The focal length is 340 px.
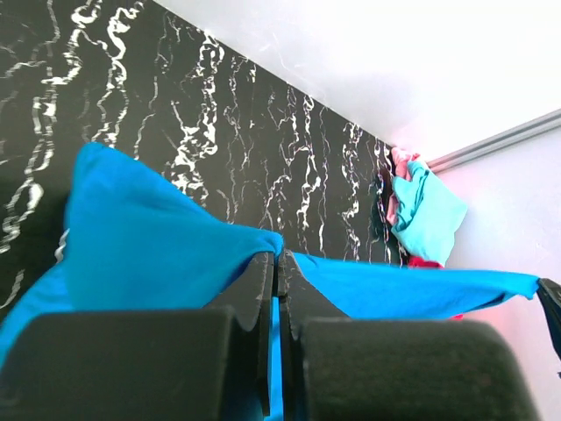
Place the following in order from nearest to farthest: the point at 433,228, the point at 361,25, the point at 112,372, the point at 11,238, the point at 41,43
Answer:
the point at 112,372
the point at 11,238
the point at 41,43
the point at 361,25
the point at 433,228

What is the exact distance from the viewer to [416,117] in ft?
2.406

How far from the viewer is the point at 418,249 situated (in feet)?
2.366

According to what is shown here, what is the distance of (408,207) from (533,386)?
0.400 m

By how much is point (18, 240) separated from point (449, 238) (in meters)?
0.757

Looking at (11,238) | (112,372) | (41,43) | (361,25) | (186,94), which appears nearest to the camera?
(112,372)

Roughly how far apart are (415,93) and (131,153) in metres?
0.533

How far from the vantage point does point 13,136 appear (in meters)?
0.342

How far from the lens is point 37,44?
0.381 m

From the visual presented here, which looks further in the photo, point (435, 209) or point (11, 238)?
point (435, 209)

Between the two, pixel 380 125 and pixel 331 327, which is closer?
pixel 331 327

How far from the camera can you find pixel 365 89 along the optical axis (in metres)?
0.660

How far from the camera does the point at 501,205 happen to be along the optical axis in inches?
29.69

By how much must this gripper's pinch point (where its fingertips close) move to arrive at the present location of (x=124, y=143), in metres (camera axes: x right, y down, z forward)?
(-0.190, -0.105, 0.264)

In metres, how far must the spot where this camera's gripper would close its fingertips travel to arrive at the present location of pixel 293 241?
0.399

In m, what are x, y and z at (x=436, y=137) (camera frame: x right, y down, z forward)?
(0.365, -0.180, 0.800)

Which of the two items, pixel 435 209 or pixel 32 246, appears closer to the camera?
pixel 32 246

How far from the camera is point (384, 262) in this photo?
2.257 feet

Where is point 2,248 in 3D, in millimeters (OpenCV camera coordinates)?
(-258, 32, 312)

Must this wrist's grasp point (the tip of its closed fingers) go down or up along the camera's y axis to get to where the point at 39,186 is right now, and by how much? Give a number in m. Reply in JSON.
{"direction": "up", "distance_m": 0.047}

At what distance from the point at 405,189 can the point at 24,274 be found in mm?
675

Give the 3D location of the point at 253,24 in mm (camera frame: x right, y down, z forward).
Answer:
(-44, -298, 536)

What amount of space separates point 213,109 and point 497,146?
656 millimetres

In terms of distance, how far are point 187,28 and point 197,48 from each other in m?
0.035

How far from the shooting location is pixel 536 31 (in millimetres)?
525

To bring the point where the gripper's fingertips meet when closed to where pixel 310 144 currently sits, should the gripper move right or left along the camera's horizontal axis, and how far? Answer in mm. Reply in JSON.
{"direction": "right", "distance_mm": 56}

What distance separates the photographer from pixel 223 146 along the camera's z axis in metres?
0.511
